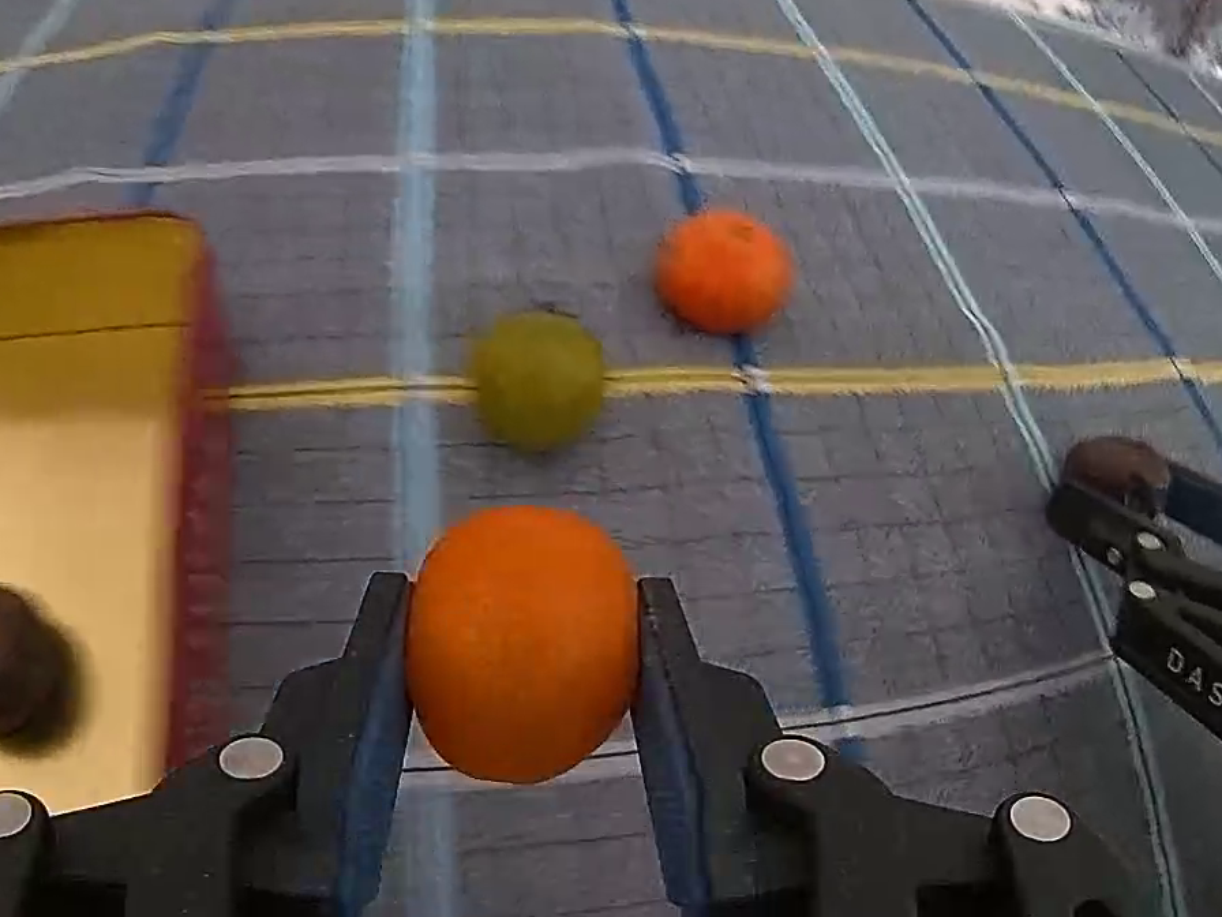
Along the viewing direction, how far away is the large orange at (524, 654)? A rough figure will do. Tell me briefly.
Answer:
Maybe 0.10 meters.
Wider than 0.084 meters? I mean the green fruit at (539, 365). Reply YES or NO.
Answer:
NO
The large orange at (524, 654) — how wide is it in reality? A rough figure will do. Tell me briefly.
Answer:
Maybe 0.03 meters.
